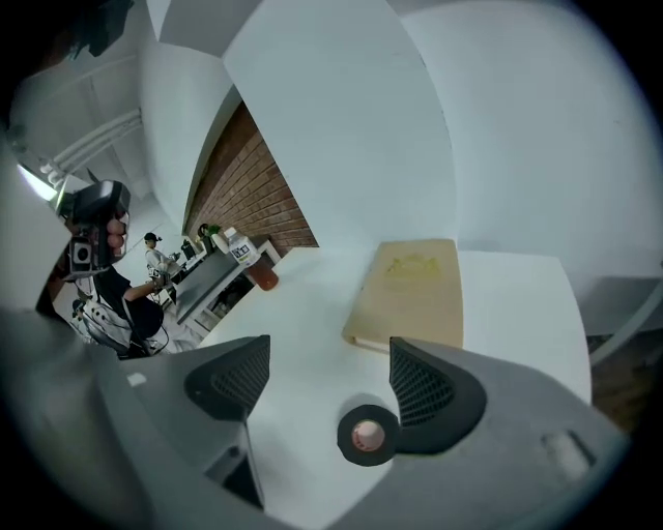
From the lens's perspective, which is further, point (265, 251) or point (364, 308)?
point (265, 251)

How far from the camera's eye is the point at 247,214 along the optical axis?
35.66 inches

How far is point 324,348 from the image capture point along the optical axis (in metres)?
0.247

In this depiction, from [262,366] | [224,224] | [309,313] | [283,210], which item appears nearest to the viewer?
[262,366]

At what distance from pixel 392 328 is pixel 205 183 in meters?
1.337

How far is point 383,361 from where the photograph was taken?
0.647 ft

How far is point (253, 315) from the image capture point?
0.379 metres

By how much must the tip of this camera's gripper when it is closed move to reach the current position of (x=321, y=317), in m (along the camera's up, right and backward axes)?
(-0.055, -0.015, -0.195)

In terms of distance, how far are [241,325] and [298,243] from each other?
1.968 feet

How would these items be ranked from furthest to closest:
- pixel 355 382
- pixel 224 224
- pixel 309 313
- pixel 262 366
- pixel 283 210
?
pixel 224 224
pixel 283 210
pixel 309 313
pixel 355 382
pixel 262 366

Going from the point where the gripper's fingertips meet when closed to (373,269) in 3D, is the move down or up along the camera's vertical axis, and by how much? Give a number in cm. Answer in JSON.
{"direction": "up", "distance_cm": 4.1}

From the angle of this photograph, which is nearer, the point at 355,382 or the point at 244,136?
the point at 355,382

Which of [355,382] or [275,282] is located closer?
[355,382]

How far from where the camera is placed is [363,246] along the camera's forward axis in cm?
41.9

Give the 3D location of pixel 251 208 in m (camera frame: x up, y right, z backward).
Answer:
(0.326, -0.488, -0.847)

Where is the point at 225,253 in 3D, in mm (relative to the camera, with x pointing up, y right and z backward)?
(76, -819, -1056)

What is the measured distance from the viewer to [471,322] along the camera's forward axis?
178 millimetres

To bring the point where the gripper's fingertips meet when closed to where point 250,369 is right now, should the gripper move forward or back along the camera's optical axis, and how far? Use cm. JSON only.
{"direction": "back", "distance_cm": 4.0}

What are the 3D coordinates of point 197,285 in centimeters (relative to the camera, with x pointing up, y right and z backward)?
(-14.0, -85.5, -80.3)

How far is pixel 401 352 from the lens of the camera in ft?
0.235

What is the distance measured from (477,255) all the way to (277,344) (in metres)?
0.447

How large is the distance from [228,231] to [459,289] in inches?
19.49

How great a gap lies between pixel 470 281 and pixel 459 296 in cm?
8.9

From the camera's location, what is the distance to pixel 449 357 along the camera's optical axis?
0.050 m

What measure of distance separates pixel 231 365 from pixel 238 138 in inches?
33.78

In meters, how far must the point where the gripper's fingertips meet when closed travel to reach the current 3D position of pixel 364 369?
0.146

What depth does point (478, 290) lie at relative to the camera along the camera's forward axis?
0.206m
